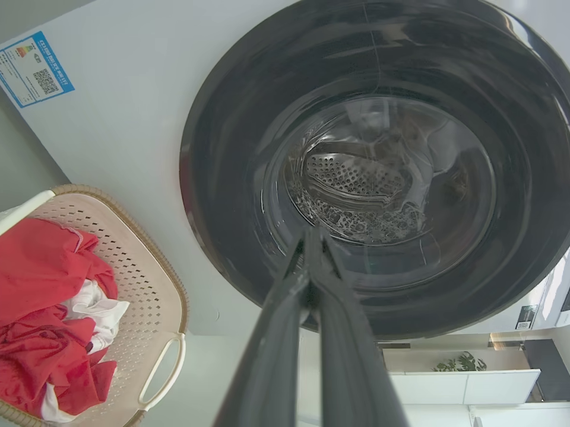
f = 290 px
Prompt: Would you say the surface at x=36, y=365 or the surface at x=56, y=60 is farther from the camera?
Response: I'd go with the surface at x=56, y=60.

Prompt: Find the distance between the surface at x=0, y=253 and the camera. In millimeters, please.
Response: 338 millimeters.

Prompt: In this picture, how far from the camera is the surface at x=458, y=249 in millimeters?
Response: Depth: 382 millimeters.

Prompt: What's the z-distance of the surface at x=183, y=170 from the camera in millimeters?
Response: Estimated at 376 millimeters.

